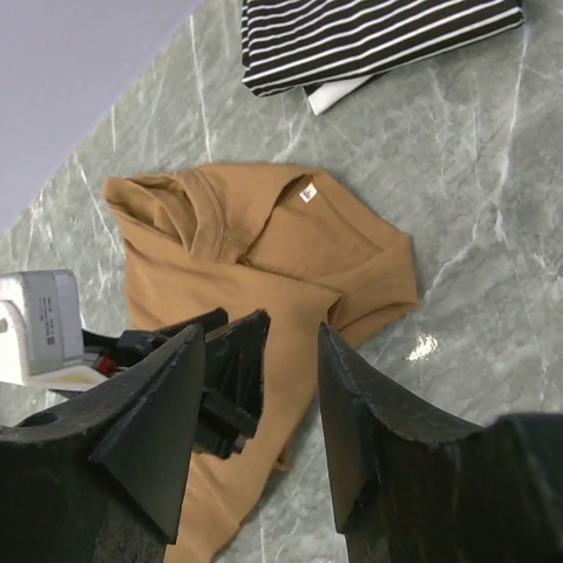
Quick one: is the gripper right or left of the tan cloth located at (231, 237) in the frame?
Right.
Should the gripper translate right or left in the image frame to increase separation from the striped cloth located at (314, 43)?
Left.
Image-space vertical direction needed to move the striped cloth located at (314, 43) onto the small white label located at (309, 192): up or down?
Down.
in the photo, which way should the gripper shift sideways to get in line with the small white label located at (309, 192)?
Right.
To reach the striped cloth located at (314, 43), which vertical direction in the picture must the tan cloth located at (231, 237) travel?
Up.
